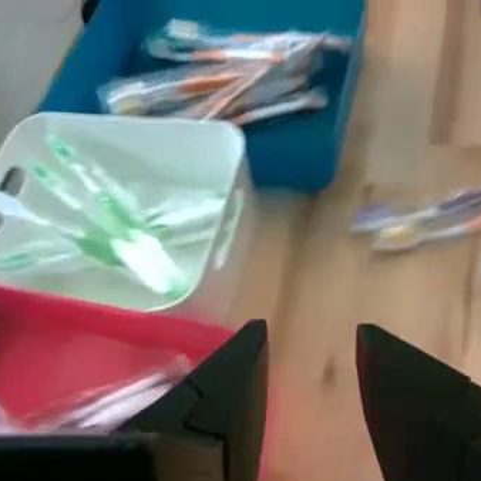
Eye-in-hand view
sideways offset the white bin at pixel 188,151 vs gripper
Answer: I'd say 7.1 centimetres left.
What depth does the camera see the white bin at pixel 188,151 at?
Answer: 33.9 centimetres from the camera.
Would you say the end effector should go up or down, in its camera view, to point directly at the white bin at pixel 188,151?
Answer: Up in the wrist-cam view.
